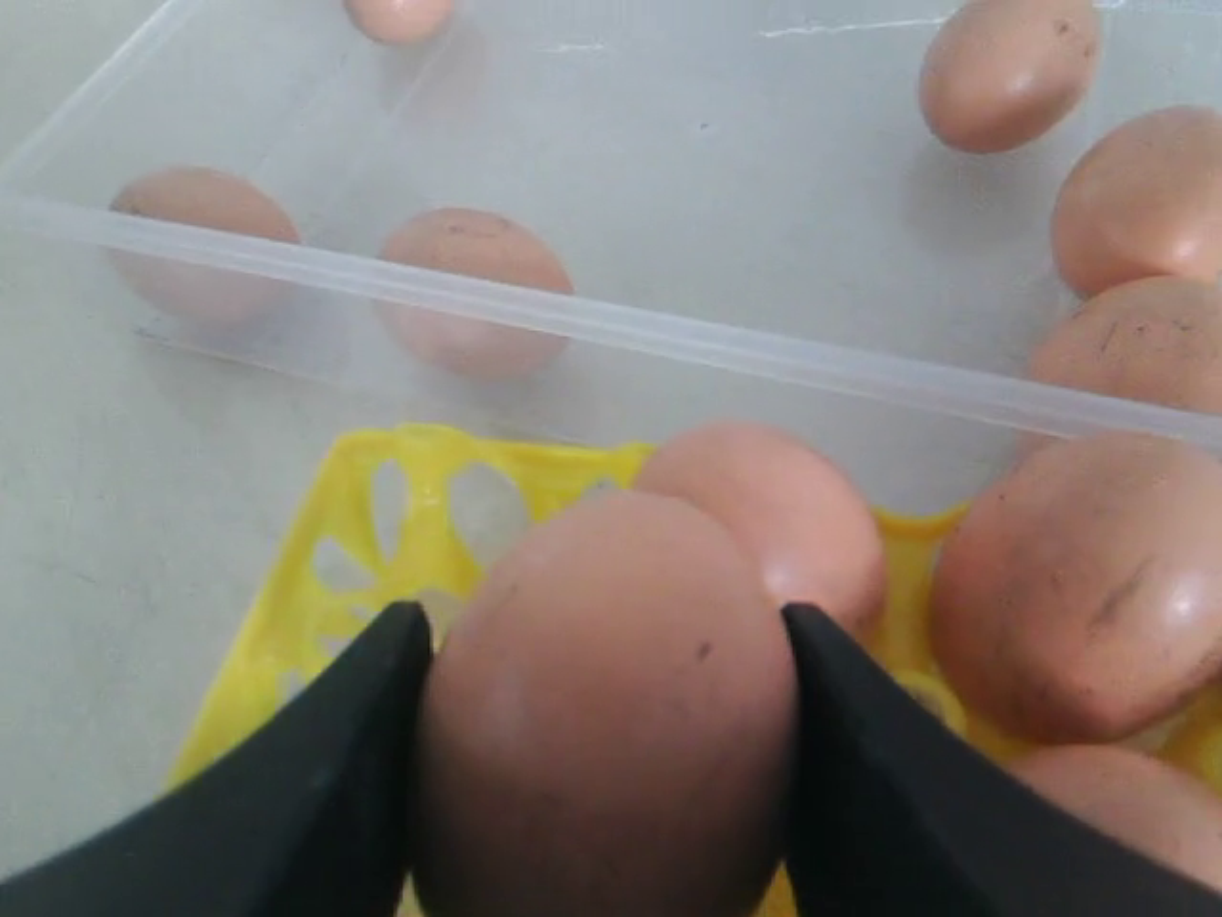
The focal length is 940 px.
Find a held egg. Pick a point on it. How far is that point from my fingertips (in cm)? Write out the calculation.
Where the fingertips would meet: pixel (603, 669), depth ~ 12.0 cm
Held egg: pixel (774, 512), depth ~ 14.7 cm
Ahead = object depth - fingertip depth = 14.7 - 12.0 = 2.7 cm
Right of the fingertips ~ 2.6 cm
Down from the fingertips ~ -1.7 cm
Total distance = sqrt(ahead**2 + right**2 + down**2) = sqrt(2.7**2 + 2.6**2 + (-1.7)**2) = 4.1 cm
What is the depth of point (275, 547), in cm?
24.0
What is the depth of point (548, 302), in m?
0.203
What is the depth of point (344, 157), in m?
0.336
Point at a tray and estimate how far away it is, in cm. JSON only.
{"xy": [346, 575], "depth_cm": 19.3}
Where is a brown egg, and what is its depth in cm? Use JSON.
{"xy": [608, 709], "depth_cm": 8.7}
